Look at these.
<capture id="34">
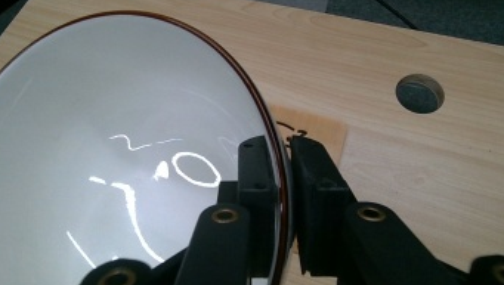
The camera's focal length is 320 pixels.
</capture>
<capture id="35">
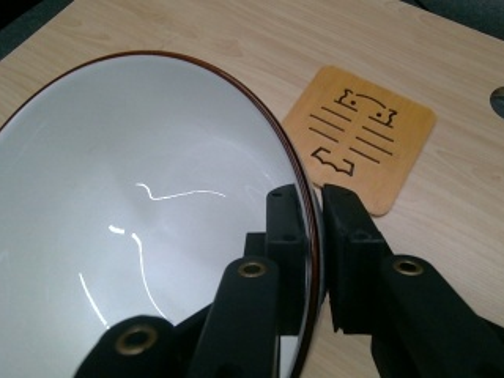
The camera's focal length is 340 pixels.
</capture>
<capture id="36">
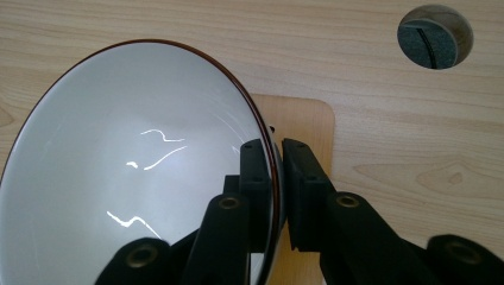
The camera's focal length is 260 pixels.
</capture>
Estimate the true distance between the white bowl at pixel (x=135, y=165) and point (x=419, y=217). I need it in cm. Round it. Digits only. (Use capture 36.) 18
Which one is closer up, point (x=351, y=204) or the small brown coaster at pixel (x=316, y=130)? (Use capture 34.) point (x=351, y=204)
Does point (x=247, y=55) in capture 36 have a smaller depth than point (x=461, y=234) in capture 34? yes
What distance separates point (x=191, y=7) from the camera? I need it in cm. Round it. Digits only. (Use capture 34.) 43
